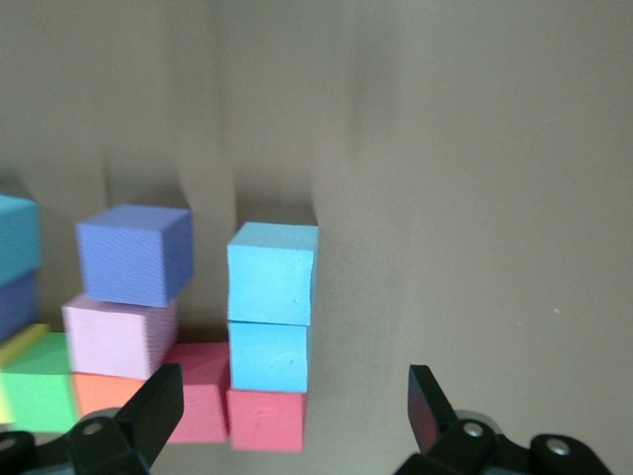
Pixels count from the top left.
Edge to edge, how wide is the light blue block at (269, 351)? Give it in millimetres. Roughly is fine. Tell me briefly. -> Just about 59 millimetres.
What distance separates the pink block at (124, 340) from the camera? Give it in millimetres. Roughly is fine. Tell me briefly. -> 294 millimetres from the camera.
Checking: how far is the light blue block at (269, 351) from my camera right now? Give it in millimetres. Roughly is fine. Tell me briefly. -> Estimated at 285 millimetres.
